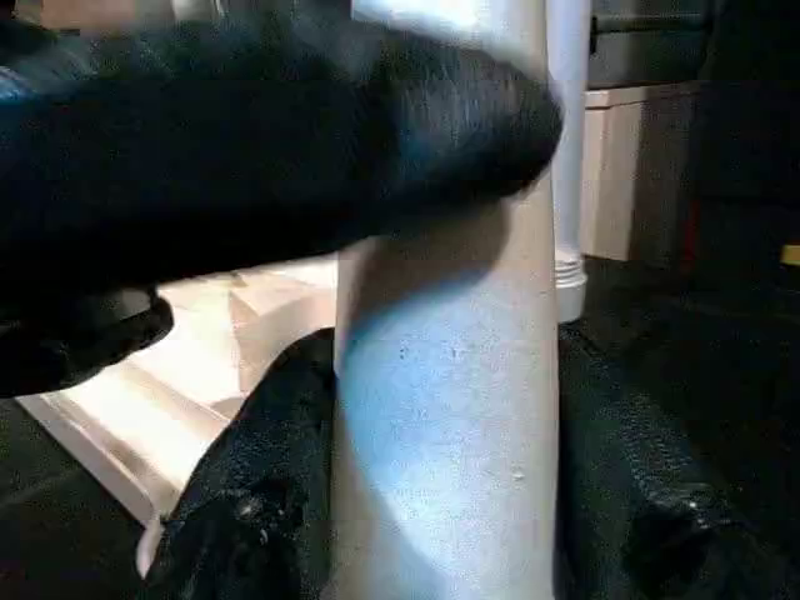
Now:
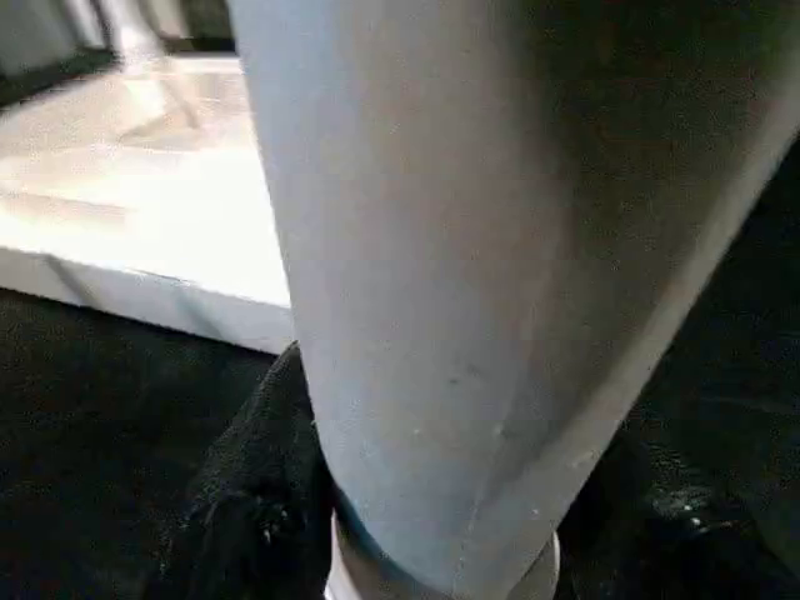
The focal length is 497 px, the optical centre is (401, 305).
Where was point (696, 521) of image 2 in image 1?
on the gripper
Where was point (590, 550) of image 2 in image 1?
on the gripper
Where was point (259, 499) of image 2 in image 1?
on the gripper
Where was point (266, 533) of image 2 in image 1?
on the gripper
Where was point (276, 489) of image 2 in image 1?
on the gripper
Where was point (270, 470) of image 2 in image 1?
on the gripper
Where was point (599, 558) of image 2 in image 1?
on the gripper
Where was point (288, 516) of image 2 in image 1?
on the gripper
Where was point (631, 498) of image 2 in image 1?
on the gripper
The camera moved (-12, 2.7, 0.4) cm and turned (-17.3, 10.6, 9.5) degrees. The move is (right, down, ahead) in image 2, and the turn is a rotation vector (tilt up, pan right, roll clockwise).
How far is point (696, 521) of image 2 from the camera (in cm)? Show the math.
Same point in image 1: it moves with the camera, so can't triangulate
Estimated depth ≈ 6.4 cm
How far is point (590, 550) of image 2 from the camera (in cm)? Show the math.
Same point in image 1: it moves with the camera, so can't triangulate
Estimated depth ≈ 7.8 cm
